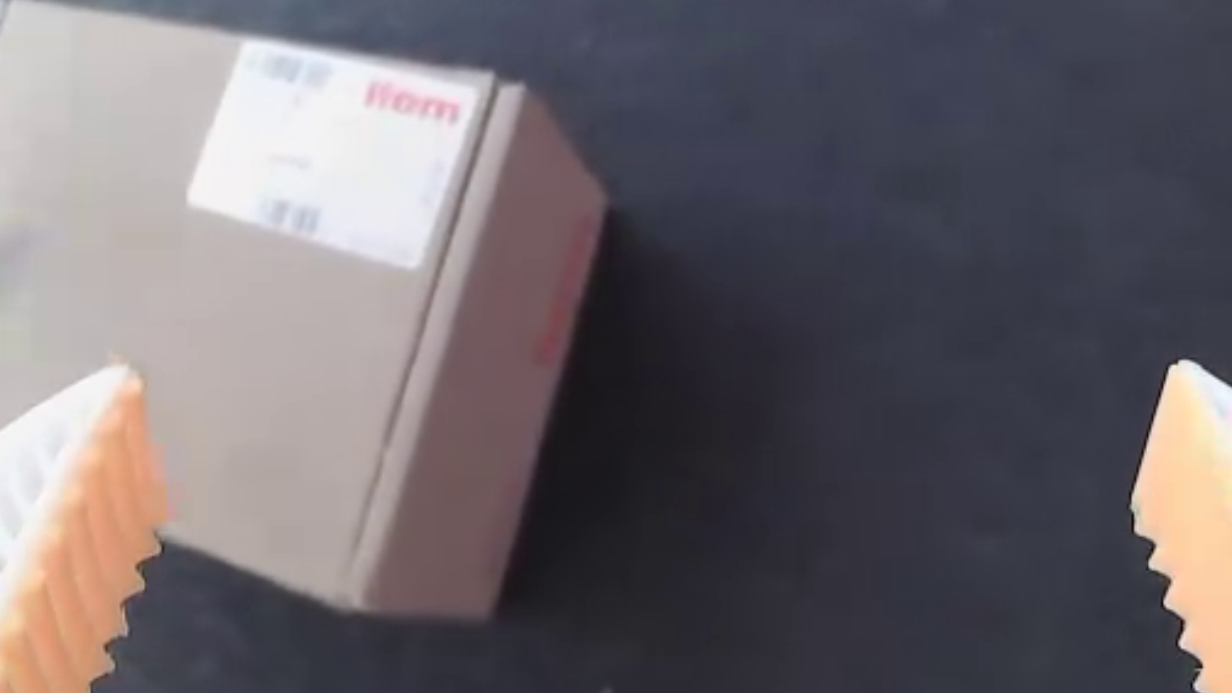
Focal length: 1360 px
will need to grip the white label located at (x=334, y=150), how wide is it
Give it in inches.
1.8 in

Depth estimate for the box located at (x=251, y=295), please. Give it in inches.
12.1 in

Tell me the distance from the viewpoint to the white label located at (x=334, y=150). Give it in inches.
12.4 in

